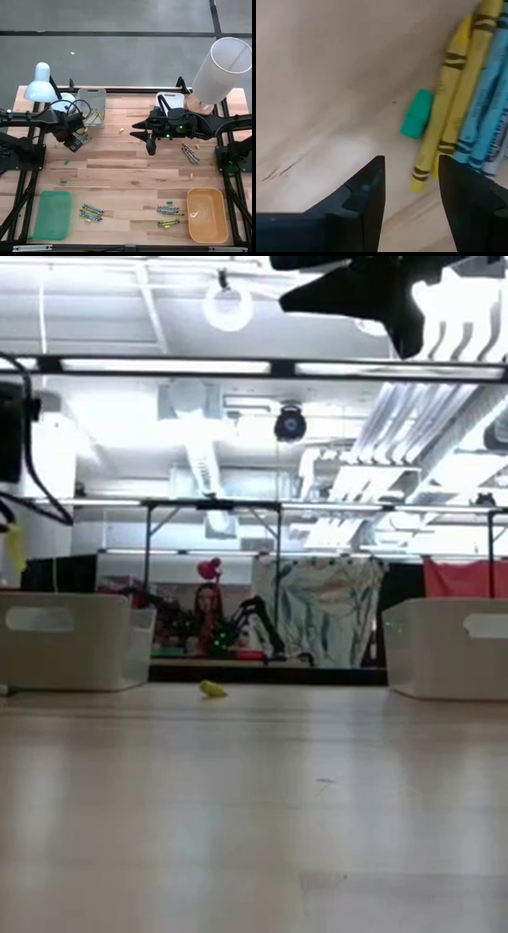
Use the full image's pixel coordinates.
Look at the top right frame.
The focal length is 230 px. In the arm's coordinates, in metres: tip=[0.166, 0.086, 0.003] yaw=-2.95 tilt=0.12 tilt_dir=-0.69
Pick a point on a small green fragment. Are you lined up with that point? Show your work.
Small green fragment: at (417, 121)
Spot straight below the gripper: (413, 158)
Error right in the picture ≈ 0.002 m
Error up in the picture ≈ 0.020 m
Picture right, in the arm's axes = (cos(yaw), sin(yaw)) = (cos(-2.95), sin(-2.95)) = (-0.982, -0.190)
Picture up, in the arm's axes = (-sin(yaw), cos(yaw)) = (0.190, -0.982)
Move = error right × picture right + error up × picture up = 0.002 × (-0.982, -0.190) + 0.020 × (0.190, -0.982) = (0.002, -0.020) m
New position = tip + move = (0.166, 0.086) + (0.002, -0.020) = (0.168, 0.066) m
Distance to move = √(0.002² + (-0.020)²) = 0.02010 m
Lined up (within 0.02 m)? 0.02010 ≥ 0.02, so no
